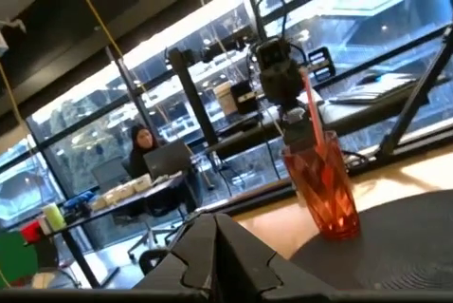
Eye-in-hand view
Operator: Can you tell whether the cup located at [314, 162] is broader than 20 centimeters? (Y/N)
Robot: N
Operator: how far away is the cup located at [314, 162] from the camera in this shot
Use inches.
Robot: About 18.7 inches
